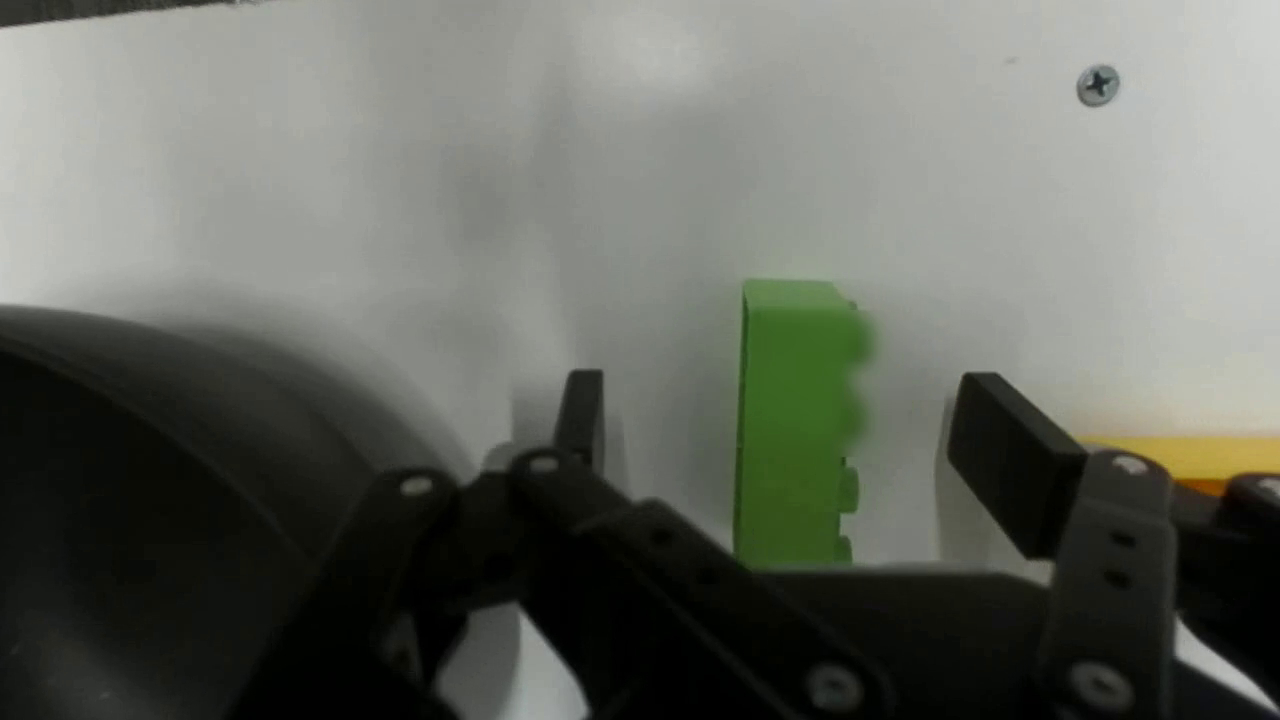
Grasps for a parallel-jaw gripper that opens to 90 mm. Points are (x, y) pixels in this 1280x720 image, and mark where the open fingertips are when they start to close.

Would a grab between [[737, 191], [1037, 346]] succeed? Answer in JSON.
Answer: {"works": false, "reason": "slips"}

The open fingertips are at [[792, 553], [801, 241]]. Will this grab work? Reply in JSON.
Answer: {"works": true}

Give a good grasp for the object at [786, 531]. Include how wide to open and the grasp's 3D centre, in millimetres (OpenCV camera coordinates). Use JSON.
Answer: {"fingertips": [[689, 403], [880, 409]], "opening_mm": 43, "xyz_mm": [32, 10, 168]}

